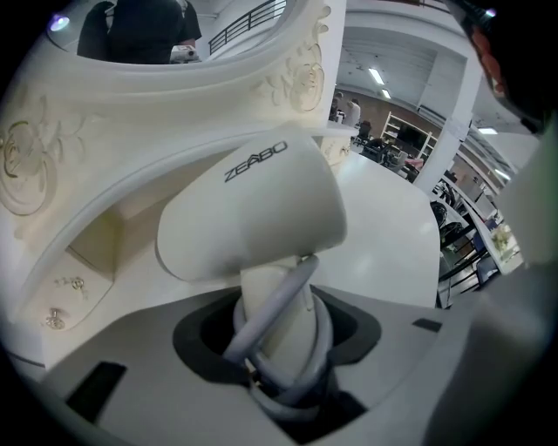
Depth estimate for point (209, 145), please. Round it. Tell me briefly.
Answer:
Seen from the camera, point (209, 145) lies at a depth of 12 centimeters.
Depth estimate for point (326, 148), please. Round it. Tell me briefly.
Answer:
Seen from the camera, point (326, 148) lies at a depth of 26 centimeters.
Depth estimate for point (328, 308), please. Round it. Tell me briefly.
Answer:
Seen from the camera, point (328, 308) lies at a depth of 8 centimeters.
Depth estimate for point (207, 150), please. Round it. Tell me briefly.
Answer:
Seen from the camera, point (207, 150) lies at a depth of 11 centimeters.
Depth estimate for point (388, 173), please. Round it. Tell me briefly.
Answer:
Seen from the camera, point (388, 173) lies at a depth of 34 centimeters.
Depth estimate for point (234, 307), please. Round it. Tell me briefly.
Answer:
Seen from the camera, point (234, 307) lies at a depth of 8 centimeters.
